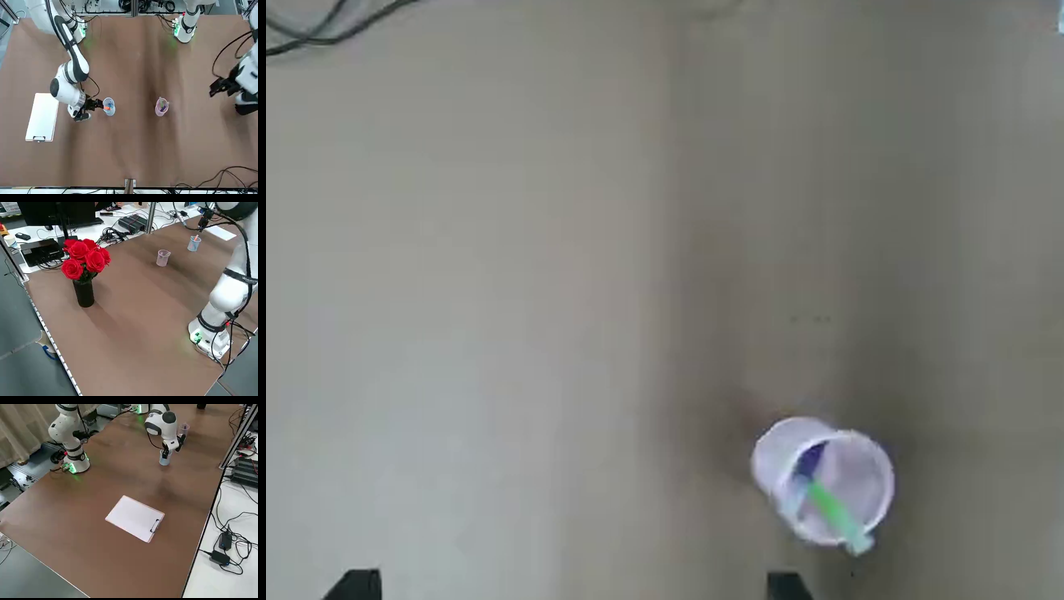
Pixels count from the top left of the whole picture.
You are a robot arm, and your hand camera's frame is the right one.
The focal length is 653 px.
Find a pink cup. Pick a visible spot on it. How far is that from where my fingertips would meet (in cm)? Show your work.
Where the fingertips would meet: at (578, 582), depth ≈ 15.6 cm
Pink cup: at (865, 473), depth ≈ 53.3 cm
Forward = object depth − fingertip depth = 53.3 − 15.6 = 37.7 cm
Right of the fingertips ≈ 21.6 cm
Down from the fingertips ≈ 3.3 cm
Distance = √(forward² + right² + down²) = √(37.7² + 21.6² + 3.3²) = 43.6 cm
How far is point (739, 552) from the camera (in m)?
0.614
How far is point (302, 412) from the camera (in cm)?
58.3
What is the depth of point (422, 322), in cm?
58.1
